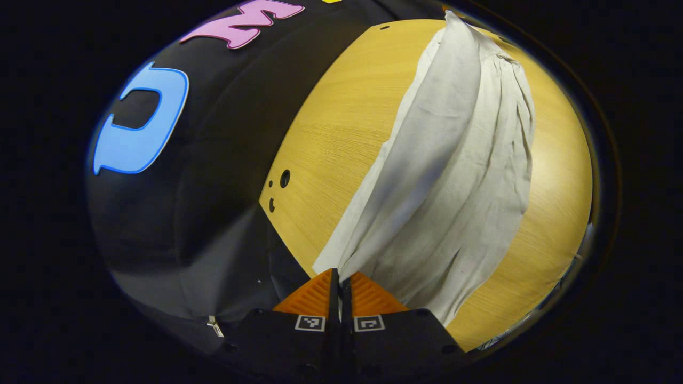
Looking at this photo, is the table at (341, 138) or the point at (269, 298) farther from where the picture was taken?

That would be the point at (269, 298).

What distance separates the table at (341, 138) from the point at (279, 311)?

That's roughly 33.8 centimeters.

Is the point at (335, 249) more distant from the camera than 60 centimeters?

No.

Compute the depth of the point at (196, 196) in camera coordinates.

37.9 centimeters.

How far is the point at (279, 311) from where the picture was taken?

Depth: 6.5 centimeters.

